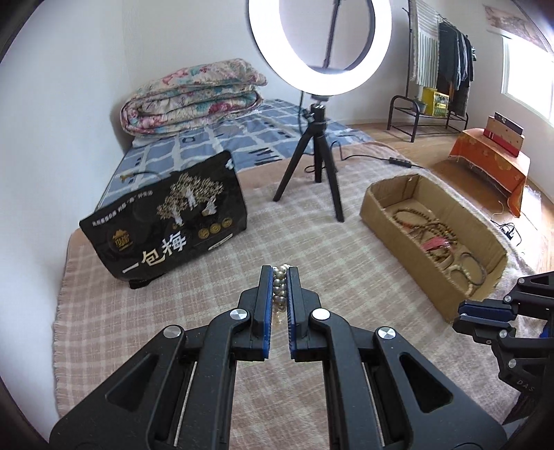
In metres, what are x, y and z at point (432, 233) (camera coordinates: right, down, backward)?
(0.289, 0.029, -0.321)

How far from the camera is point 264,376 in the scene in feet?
0.618

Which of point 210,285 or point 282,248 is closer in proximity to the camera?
point 210,285

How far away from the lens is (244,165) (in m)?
0.590

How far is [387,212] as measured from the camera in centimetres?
37.2

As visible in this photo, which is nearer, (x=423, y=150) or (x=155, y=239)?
(x=155, y=239)

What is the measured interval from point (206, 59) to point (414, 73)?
1736mm

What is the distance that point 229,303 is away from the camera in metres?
0.263

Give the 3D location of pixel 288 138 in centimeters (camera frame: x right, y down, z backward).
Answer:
(4.1, -28.9, -74.1)

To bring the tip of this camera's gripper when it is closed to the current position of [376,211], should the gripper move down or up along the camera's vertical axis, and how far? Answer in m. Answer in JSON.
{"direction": "up", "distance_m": 0.046}

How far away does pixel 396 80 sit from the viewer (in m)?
1.709

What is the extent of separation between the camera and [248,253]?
32.9 centimetres

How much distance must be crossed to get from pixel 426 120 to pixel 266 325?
118.88 inches

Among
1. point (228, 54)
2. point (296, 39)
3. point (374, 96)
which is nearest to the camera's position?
point (228, 54)

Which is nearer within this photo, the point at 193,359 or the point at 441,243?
the point at 193,359

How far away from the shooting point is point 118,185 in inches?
23.30

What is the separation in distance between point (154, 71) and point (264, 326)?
5.174ft

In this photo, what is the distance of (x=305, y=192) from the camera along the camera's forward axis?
0.447 meters

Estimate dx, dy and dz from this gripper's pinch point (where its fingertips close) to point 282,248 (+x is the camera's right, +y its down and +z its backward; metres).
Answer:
(0.008, 0.013, -0.202)

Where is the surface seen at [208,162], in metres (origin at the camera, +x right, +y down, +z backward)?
(-0.092, -0.074, -0.266)

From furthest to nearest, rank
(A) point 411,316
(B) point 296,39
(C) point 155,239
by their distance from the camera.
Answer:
(B) point 296,39 > (C) point 155,239 > (A) point 411,316

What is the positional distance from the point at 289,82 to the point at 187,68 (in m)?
0.908

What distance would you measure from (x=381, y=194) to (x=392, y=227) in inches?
4.23

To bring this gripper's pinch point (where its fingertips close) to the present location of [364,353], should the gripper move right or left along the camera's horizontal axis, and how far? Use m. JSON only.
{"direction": "right", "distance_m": 0.033}

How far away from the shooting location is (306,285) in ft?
0.919

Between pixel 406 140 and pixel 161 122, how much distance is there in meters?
1.915

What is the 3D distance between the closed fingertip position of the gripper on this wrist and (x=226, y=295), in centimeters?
17.3
